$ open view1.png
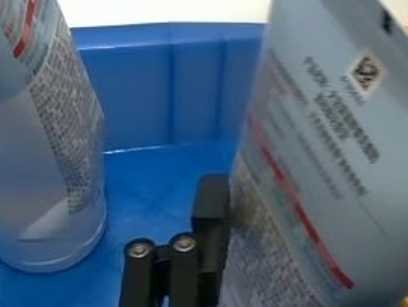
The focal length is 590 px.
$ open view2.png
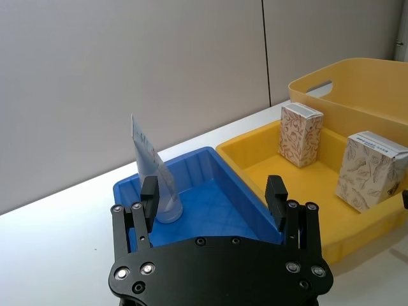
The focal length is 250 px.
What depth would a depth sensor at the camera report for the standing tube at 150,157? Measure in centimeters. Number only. 31.2
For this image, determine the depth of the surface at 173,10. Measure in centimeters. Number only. 44.8
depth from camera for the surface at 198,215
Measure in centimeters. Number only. 38.6
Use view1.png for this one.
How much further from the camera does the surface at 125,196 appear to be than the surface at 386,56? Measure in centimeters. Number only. 18.0
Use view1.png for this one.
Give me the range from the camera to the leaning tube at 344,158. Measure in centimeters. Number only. 12.2
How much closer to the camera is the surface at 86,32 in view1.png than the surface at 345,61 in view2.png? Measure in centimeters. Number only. 27.0
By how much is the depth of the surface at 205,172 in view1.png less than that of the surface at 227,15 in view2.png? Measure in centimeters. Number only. 20.3
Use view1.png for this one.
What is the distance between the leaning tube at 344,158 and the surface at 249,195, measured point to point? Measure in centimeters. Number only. 4.3
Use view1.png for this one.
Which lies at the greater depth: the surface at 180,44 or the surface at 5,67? surface at 180,44
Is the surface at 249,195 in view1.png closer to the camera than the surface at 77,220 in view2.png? Yes
